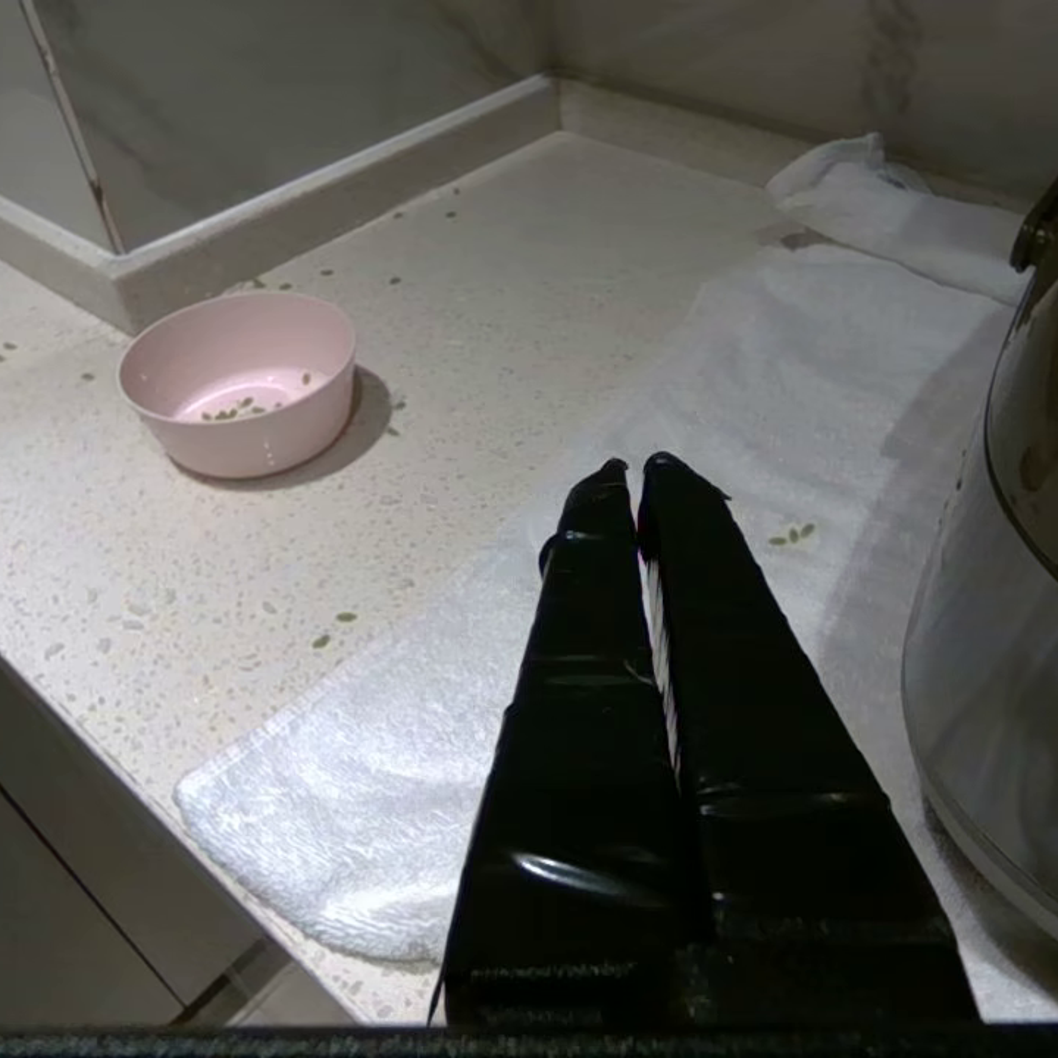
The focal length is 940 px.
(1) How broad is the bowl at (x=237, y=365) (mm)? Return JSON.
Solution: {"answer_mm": 120}
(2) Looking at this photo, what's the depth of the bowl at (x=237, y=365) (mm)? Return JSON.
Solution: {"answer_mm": 531}
